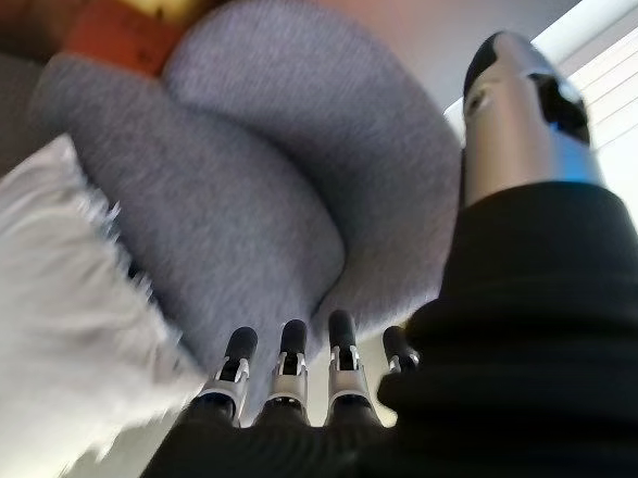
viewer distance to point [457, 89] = 92.2cm.
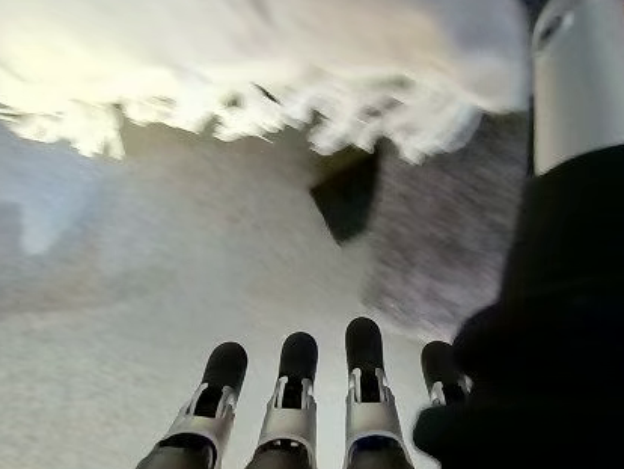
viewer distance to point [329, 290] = 44.6cm.
